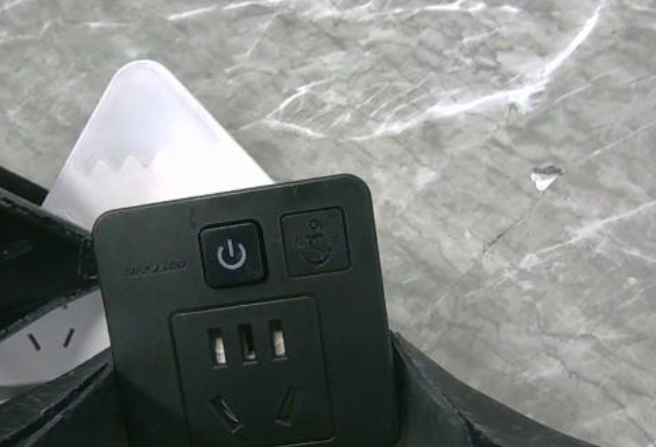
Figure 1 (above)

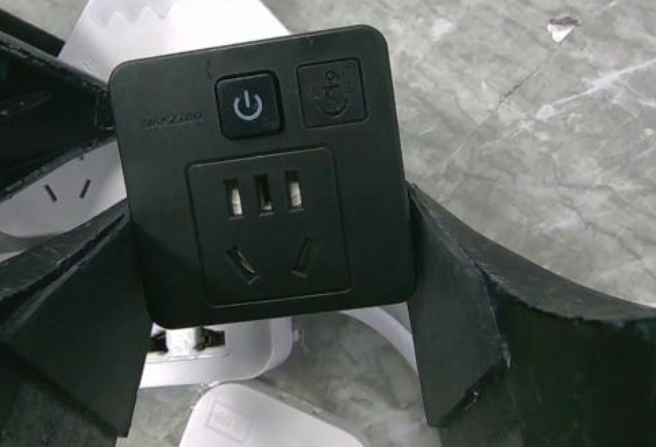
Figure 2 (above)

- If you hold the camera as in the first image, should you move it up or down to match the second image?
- Down
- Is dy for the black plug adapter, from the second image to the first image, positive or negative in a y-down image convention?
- Positive
